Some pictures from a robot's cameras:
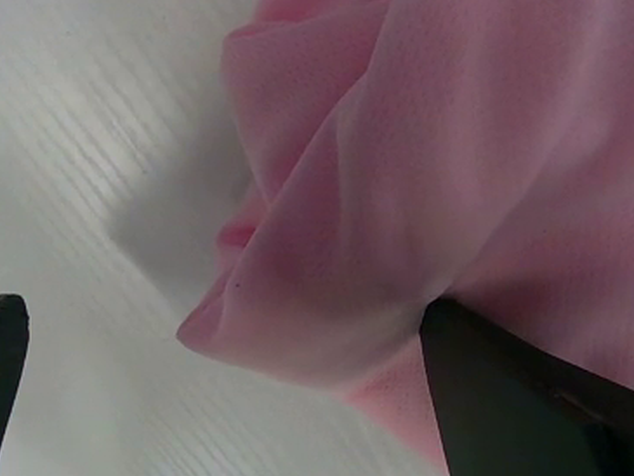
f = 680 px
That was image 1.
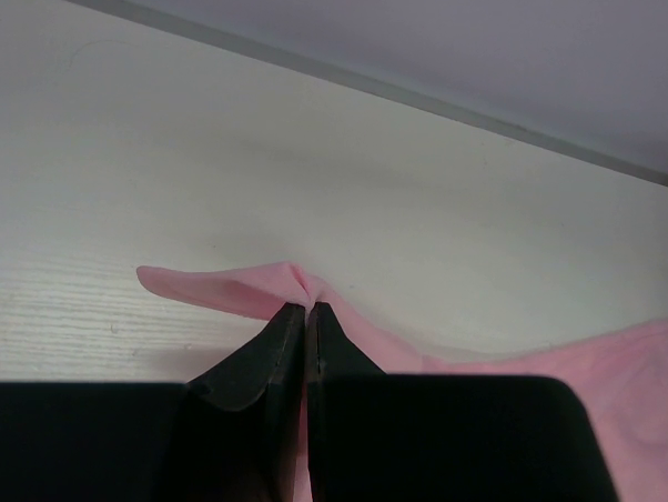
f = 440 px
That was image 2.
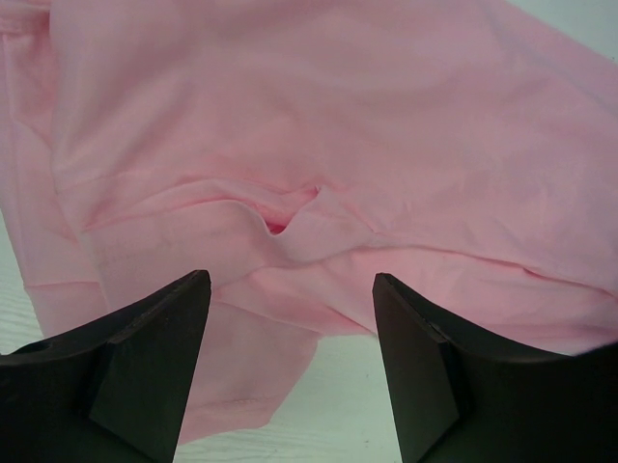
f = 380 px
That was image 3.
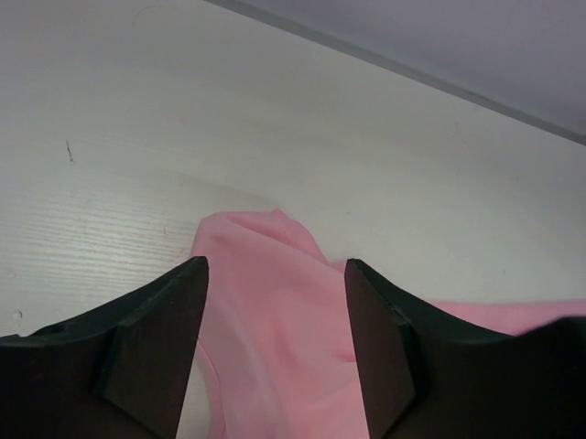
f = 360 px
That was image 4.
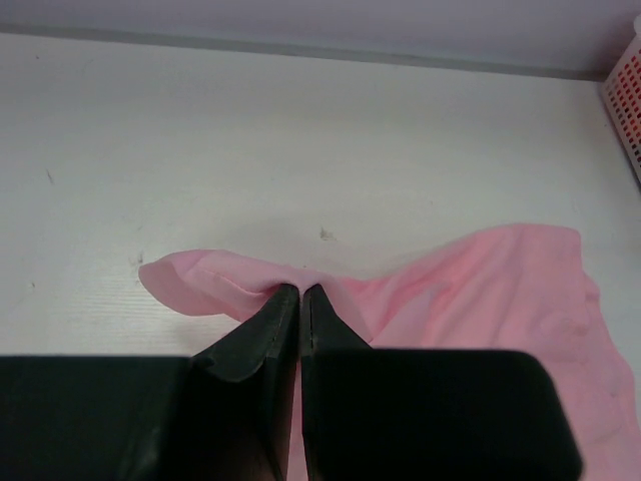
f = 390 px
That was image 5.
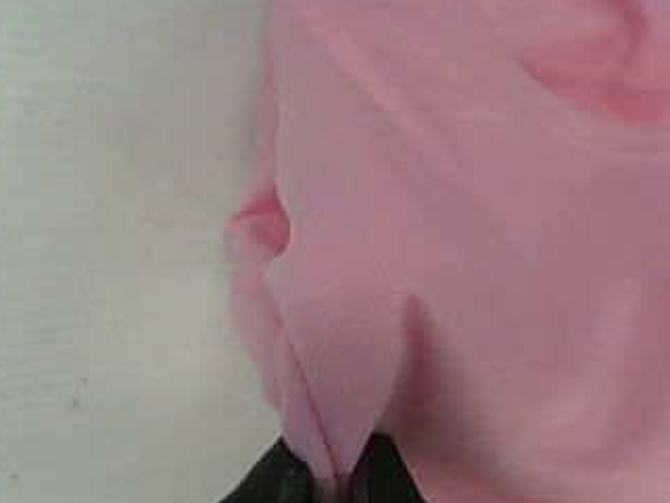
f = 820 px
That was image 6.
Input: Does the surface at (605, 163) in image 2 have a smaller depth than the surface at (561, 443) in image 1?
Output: no
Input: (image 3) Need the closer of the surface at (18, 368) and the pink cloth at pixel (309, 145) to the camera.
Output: the surface at (18, 368)
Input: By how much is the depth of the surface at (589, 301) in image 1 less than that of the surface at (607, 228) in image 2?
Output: 13.3 inches
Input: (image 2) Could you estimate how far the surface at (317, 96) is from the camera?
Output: 14.8 inches
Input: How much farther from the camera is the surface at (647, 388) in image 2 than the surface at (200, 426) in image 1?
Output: 8.4 inches
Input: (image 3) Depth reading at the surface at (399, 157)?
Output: 9.9 inches
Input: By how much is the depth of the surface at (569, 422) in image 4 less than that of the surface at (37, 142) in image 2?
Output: 9.2 inches
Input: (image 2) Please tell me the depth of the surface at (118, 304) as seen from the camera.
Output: 10.1 inches
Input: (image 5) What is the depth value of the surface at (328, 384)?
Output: 1.3 inches
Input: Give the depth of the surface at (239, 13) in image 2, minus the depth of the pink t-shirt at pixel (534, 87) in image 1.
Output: 10.1 inches
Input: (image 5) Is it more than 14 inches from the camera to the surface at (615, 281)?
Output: yes
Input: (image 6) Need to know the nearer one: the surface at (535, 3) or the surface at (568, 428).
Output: the surface at (568, 428)
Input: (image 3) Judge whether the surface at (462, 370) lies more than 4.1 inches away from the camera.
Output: no
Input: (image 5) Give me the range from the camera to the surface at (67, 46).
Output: 18.1 inches
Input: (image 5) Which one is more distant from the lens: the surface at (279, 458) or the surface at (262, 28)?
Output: the surface at (262, 28)
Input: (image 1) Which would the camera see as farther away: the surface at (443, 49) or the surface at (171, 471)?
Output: the surface at (171, 471)
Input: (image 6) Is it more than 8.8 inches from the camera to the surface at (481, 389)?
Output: no
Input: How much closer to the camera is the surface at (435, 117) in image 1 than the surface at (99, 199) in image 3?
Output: 3.0 inches
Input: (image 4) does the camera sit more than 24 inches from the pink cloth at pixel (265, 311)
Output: no
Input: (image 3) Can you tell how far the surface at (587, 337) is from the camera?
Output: 13.8 inches
